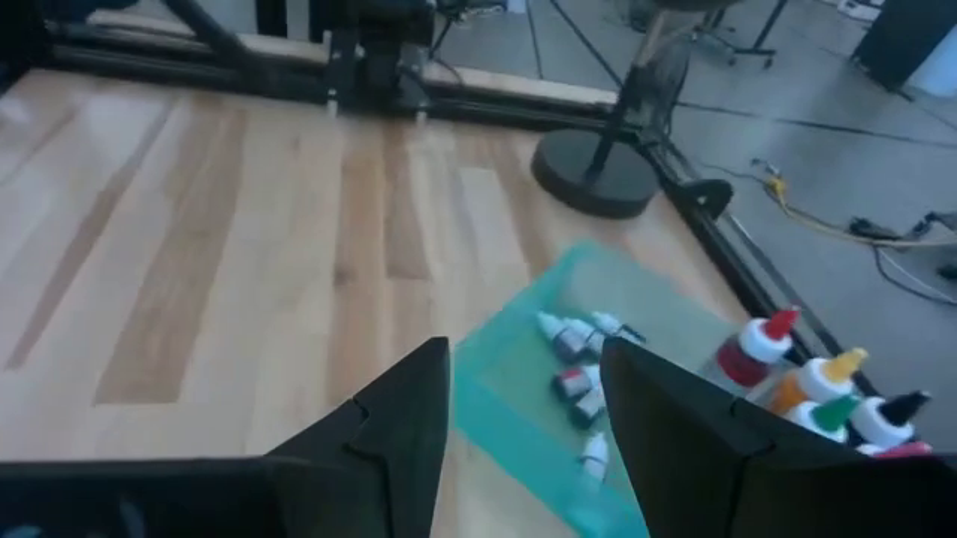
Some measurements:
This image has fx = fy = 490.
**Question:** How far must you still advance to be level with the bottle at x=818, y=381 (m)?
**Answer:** Something like 0.163 metres.

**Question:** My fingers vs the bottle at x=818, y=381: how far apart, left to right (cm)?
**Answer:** About 20.1 centimetres right, I think.

